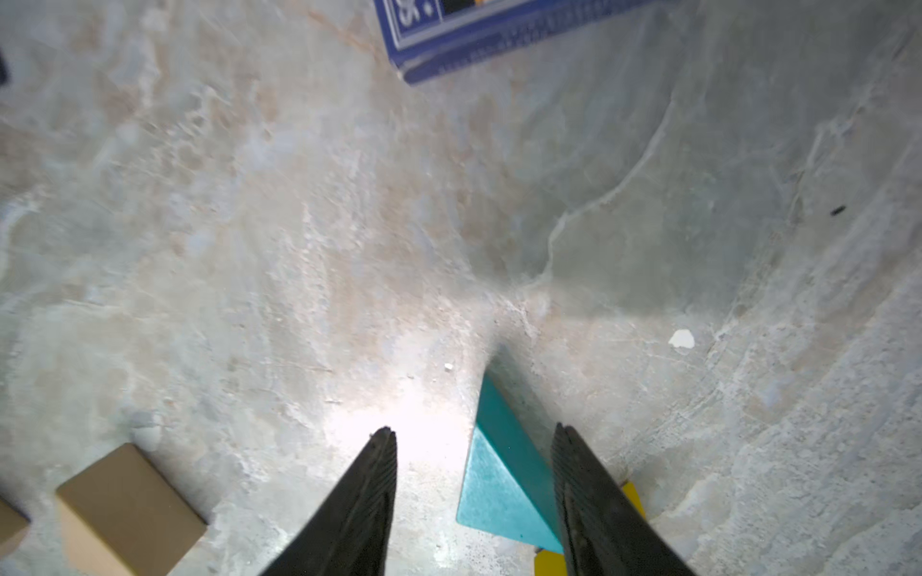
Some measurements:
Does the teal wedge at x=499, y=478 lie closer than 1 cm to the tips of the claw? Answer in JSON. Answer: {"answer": false}
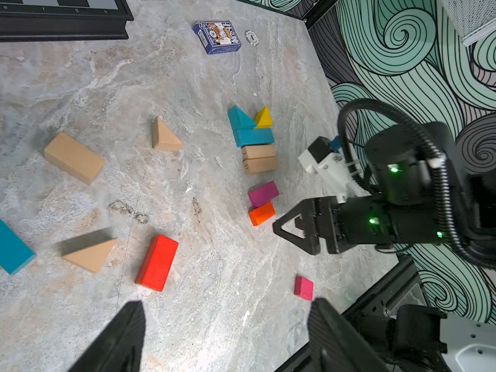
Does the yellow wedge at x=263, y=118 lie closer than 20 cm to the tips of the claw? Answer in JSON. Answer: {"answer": false}
